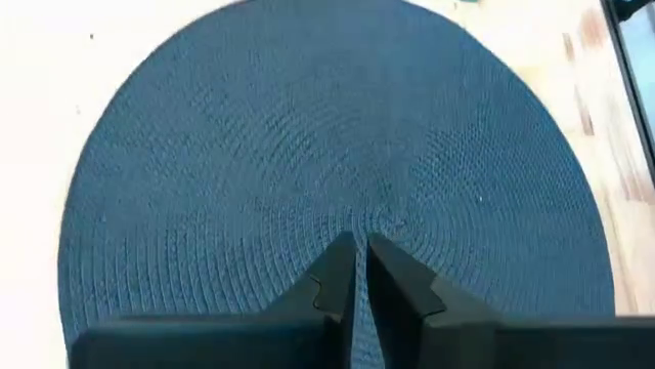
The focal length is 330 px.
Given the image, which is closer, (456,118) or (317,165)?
(317,165)

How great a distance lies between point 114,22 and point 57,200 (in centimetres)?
12.0

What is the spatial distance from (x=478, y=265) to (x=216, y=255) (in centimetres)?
17.9

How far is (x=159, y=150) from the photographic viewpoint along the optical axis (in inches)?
7.82

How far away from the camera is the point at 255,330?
0.111 feet

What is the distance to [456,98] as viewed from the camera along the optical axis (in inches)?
10.82

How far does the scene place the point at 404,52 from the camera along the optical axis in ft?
0.896

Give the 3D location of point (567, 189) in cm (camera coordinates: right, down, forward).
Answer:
(20.4, 0.1, 28.2)

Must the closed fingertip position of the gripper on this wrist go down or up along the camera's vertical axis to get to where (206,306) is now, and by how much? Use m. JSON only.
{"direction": "down", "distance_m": 0.046}

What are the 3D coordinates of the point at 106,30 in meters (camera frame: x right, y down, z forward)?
(-0.143, -0.101, 0.210)

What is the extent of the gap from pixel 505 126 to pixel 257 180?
8.41 inches

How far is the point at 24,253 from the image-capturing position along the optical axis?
6.55 inches

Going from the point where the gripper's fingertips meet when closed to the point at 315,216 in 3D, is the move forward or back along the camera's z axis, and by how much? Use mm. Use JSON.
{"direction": "forward", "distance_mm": 104}

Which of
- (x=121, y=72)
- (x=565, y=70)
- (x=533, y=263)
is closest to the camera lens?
(x=121, y=72)

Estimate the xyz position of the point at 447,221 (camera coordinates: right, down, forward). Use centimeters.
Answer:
(8.5, 2.4, 23.9)

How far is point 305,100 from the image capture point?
0.235 metres

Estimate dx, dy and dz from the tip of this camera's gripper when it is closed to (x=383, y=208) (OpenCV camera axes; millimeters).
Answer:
(26, -5, 119)

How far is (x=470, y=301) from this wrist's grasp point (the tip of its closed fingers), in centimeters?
5.0

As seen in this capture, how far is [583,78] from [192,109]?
372 mm

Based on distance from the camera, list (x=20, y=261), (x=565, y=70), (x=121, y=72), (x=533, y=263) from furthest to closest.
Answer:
(x=565, y=70) → (x=533, y=263) → (x=121, y=72) → (x=20, y=261)

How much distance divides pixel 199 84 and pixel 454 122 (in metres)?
0.194

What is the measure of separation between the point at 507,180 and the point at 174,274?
0.249 m

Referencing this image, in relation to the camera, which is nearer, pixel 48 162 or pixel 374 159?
pixel 48 162

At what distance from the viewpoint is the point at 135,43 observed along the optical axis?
213 mm

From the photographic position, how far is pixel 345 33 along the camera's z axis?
0.262 metres

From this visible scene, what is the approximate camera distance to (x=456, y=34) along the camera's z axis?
29.6 cm

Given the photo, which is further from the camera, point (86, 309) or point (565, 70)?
point (565, 70)
